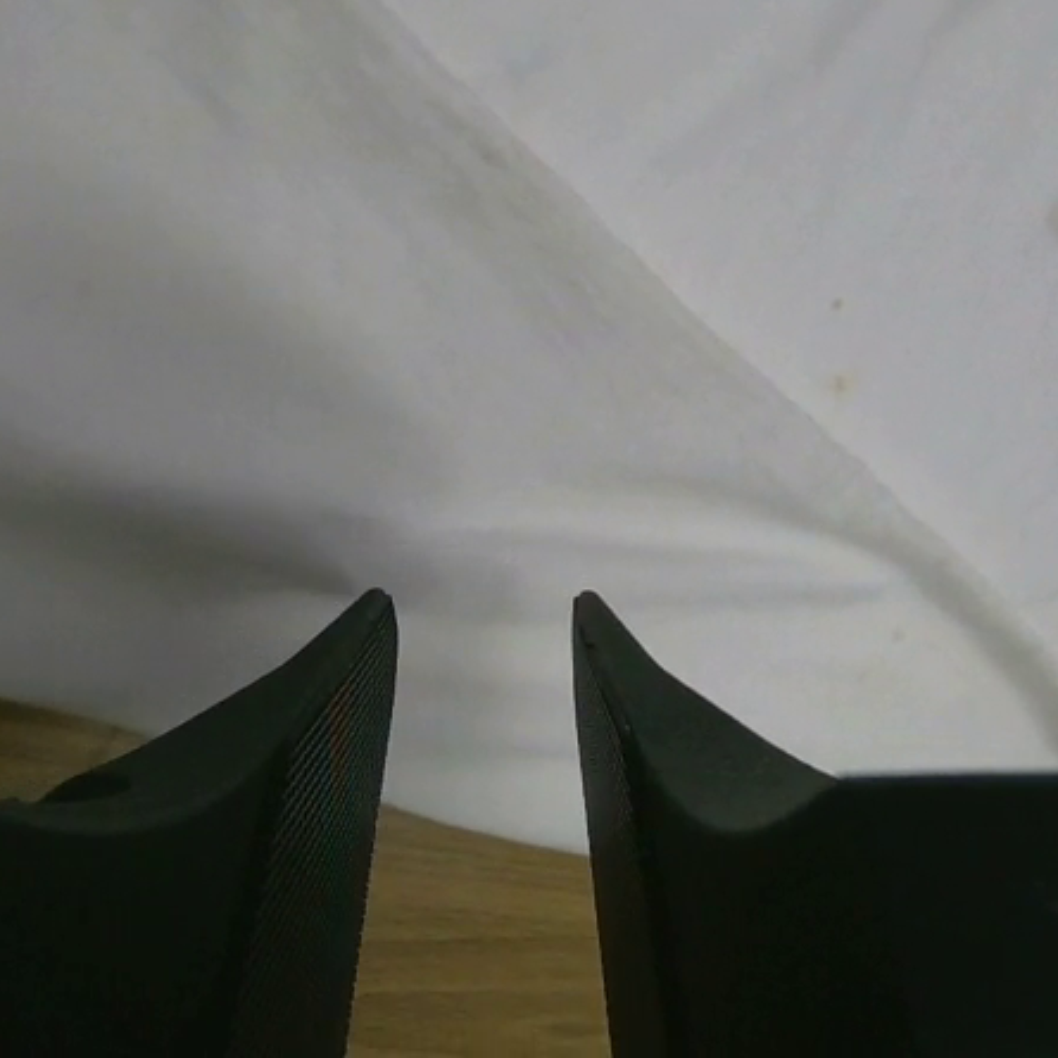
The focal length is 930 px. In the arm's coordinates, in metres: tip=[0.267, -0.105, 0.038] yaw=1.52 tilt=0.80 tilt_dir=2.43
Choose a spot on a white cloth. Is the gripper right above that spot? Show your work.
White cloth: pixel (191, 310)
Spot straight below the gripper: (416, 576)
Gap right in the picture ≈ -0.035 m
Gap up in the picture ≈ 0.048 m
Picture right, in the arm's axes = (cos(yaw), sin(yaw)) = (cos(1.52), sin(1.52)) = (0.051, 0.999)
Picture up, in the arm's axes = (-sin(yaw), cos(yaw)) = (-0.999, 0.051)
Move = gap right × picture right + gap up × picture up = -0.035 × (0.051, 0.999) + 0.048 × (-0.999, 0.051) = (-0.050, -0.033) m
Goal = tip + move = (0.267, -0.105) + (-0.050, -0.033) = (0.217, -0.138) m
Distance to move = √((-0.050)² + (-0.033)²) = 0.060 m
Lined up (within 0.02 m)? 0.060 ≥ 0.02, so no
